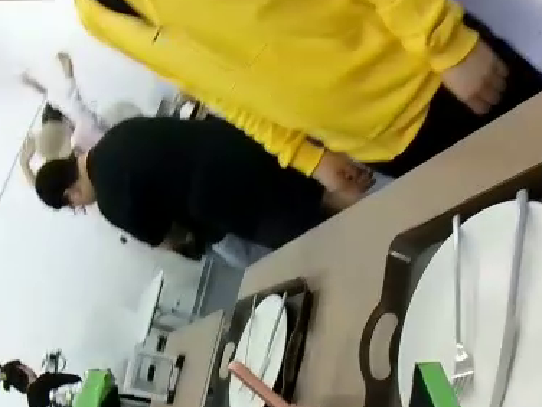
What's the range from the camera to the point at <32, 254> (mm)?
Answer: 4105 mm
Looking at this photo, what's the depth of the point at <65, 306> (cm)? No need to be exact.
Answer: 419 cm
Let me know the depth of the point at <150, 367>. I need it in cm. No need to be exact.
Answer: 237 cm
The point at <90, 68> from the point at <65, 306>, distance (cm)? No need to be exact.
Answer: 203 cm
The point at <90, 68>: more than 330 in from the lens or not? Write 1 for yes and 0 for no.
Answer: 0
